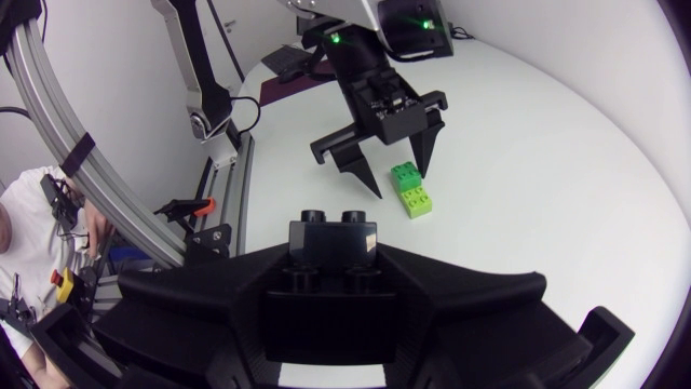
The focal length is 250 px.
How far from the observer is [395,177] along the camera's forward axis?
0.317 m

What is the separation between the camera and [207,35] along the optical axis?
6.700ft

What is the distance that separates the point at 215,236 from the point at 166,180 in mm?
1523

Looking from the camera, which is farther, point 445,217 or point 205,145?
point 205,145

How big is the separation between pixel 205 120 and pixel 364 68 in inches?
12.29

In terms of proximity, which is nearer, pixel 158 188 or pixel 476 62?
pixel 476 62

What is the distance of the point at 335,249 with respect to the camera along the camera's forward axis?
86 millimetres

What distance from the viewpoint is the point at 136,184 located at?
1.115m

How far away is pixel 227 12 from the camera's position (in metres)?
2.014

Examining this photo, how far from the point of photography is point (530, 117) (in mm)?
377

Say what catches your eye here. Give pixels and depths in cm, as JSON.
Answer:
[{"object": "black brick", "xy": [336, 254], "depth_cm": 8.4}]

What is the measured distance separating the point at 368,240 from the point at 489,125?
1.408ft

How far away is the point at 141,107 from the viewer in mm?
1228

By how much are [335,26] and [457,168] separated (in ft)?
0.880

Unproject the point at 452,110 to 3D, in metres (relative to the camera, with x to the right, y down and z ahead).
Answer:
(0.239, -0.146, 0.450)

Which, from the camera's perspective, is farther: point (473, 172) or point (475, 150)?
point (475, 150)

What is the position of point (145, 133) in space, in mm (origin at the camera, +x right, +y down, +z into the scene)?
(-1275, -323, 1254)

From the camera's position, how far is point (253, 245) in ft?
1.112
